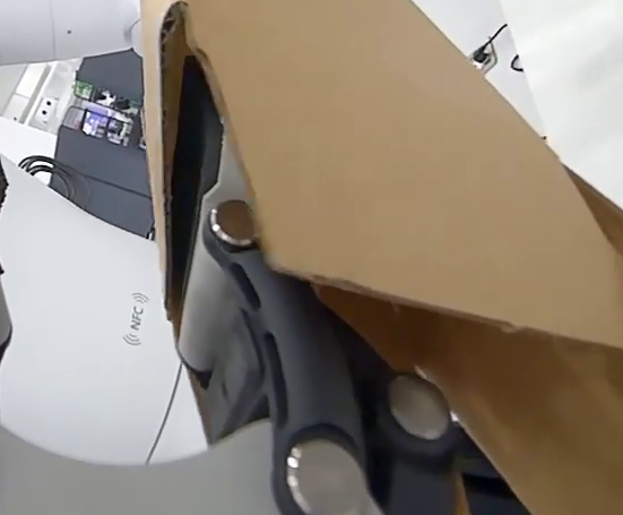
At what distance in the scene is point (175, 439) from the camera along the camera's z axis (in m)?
0.399

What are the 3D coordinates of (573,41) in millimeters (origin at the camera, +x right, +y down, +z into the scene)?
(195, -159, 445)

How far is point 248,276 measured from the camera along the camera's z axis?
8.2 centimetres

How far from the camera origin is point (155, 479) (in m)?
0.064

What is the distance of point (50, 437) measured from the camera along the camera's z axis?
14.15 inches

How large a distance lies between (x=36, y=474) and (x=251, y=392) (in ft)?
0.097

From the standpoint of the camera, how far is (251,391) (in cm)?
8.0

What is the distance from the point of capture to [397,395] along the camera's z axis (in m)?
0.081

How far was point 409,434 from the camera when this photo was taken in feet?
0.257

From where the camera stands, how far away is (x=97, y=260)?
0.398 meters

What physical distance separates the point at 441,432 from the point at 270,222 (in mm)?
32

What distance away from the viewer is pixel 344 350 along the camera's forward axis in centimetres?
8.5

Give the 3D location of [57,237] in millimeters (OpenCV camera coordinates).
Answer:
(-189, -6, 386)

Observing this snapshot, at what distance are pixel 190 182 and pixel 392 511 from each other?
0.198 feet

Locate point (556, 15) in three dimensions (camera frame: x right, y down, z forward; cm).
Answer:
(19.5, -18.8, 46.4)
